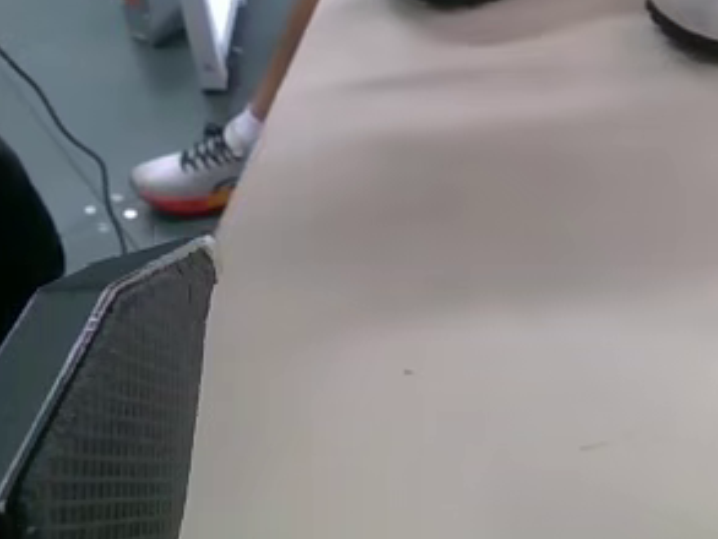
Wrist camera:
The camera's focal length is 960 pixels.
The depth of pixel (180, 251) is 10 cm.
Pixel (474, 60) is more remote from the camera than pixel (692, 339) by 11 cm.
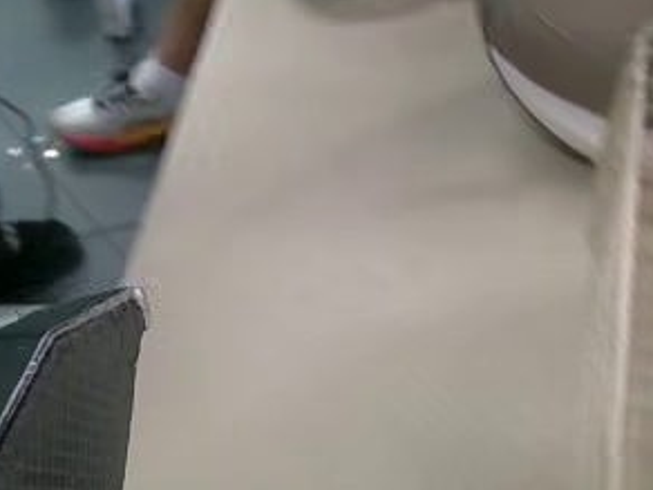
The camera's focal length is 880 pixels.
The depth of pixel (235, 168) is 40 cm.
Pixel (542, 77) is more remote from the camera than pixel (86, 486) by 28 cm.
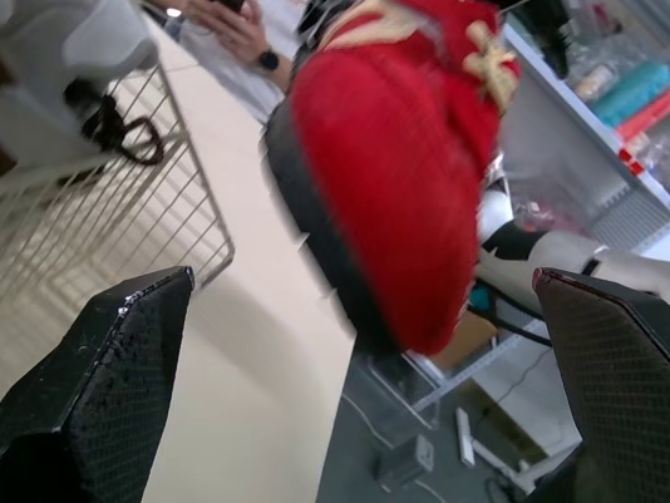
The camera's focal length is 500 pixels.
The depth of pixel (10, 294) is 29 cm.
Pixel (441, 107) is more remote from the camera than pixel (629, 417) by 9 cm.
